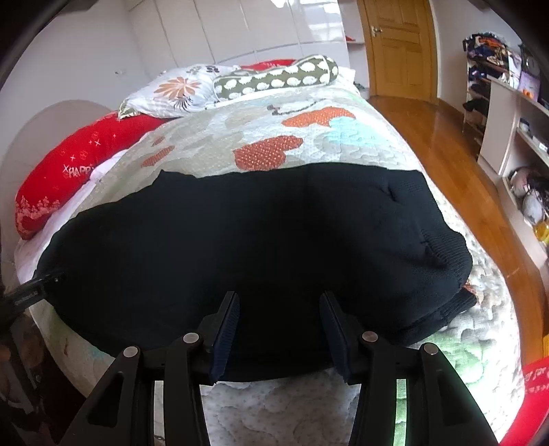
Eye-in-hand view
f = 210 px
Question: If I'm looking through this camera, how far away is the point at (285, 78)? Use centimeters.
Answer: 51.2 cm

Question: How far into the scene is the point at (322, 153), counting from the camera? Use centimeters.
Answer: 22.6 cm

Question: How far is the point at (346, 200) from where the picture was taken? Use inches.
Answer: 5.3 in

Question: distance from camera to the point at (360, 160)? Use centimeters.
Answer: 20.8 cm

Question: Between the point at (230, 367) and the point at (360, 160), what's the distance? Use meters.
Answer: 0.226 m

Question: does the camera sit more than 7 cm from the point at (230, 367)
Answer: yes

